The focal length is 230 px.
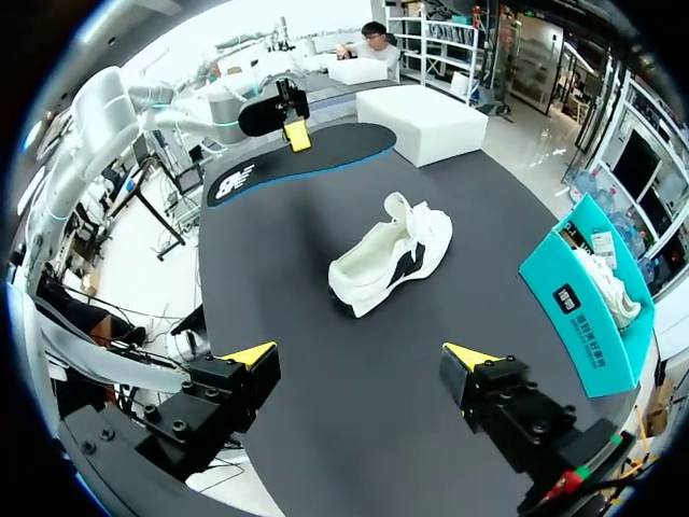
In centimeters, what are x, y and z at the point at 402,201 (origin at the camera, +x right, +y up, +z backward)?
(6.3, 9.6, -33.1)

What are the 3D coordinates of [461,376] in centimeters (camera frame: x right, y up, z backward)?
(4.5, -4.9, -8.5)

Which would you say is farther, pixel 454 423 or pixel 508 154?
pixel 508 154

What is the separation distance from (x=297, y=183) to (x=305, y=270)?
0.298 metres

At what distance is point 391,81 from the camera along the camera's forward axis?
1.167 m

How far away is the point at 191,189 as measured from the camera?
140.2cm

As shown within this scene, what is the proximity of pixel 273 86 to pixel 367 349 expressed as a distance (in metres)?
0.480

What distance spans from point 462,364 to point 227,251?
58.4 cm

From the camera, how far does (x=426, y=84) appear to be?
3.069 meters

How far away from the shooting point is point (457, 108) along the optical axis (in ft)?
1.849

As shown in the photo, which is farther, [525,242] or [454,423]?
[525,242]

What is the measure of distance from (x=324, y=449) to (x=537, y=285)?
0.529 meters

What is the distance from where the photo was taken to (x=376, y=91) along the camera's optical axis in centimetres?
66.0

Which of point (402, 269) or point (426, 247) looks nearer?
point (402, 269)

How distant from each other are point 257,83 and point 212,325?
51.4cm

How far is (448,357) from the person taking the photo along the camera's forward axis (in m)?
0.099

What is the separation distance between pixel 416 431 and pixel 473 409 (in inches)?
12.72

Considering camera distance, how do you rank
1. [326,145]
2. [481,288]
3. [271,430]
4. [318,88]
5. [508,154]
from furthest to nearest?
[508,154] > [318,88] > [481,288] > [271,430] > [326,145]

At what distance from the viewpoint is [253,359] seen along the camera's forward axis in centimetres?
8.2

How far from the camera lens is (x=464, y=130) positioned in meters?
0.555

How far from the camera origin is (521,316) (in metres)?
0.377

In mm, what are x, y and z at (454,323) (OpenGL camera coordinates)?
(177, -110, -389)

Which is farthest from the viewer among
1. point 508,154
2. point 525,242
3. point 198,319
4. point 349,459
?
point 508,154
